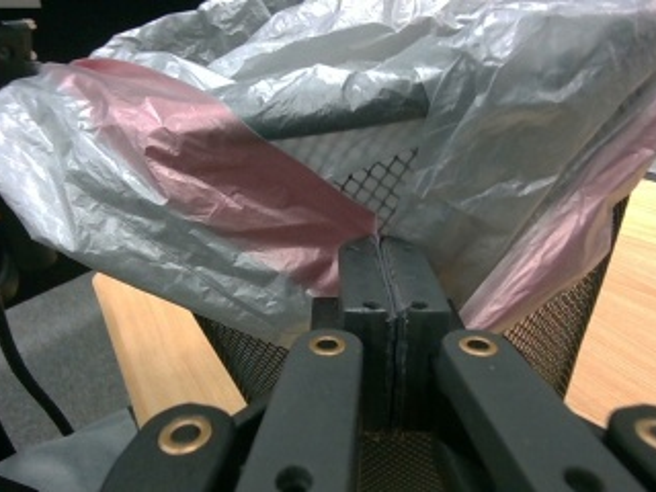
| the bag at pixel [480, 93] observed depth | 9.4 cm. |
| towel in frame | NO. |
